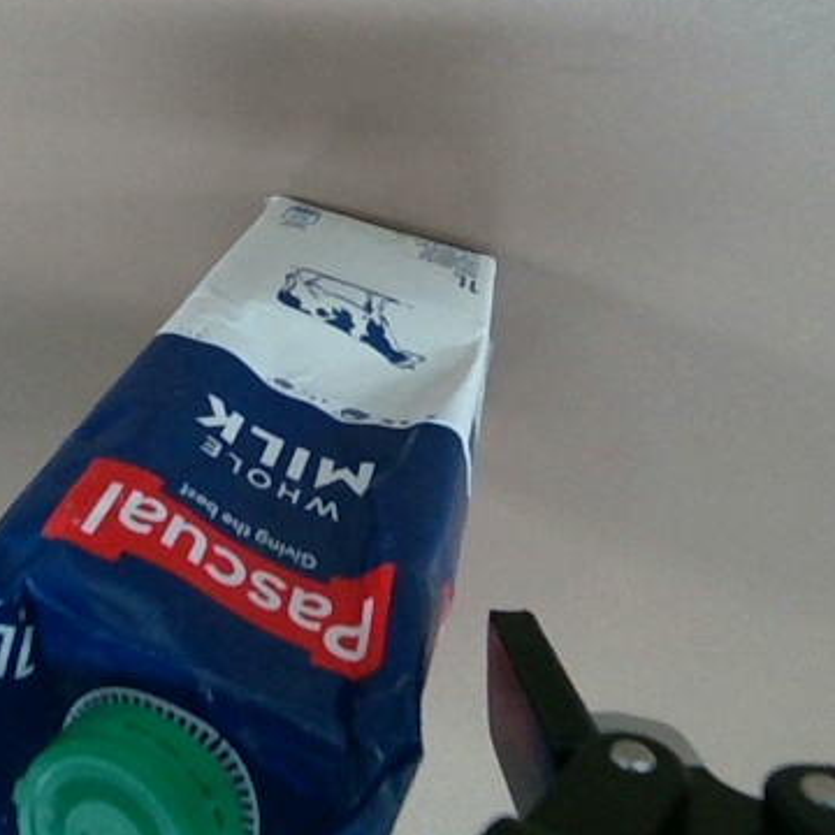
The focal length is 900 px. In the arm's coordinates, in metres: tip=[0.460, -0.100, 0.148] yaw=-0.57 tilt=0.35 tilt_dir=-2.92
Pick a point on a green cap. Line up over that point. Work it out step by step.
Green cap: at (128, 785)
Spot straight below the gripper: (365, 326)
Offset right in the picture ~ 0.001 m
Offset up in the picture ~ 0.015 m (measured in the arm's xy plane; from this camera angle, the point appears below the landing spot)
Picture right, in the arm's axes = (cos(yaw), sin(yaw)) = (cos(-0.57), sin(-0.57)) = (0.842, -0.540)
Picture up, in the arm's axes = (-sin(yaw), cos(yaw)) = (0.540, 0.842)
Move = offset right * picture right + offset up * picture up = 0.001 * (0.842, -0.540) + 0.015 * (0.540, 0.842) = (0.009, 0.012) m
Goal = tip + move = (0.460, -0.100) + (0.009, 0.012) = (0.469, -0.088) m
Length of the move = sqrt(0.009**2 + 0.012**2) = 0.015 m
Lined up to begin with (within 0.02 m)? 0.015 < 0.02, so yes
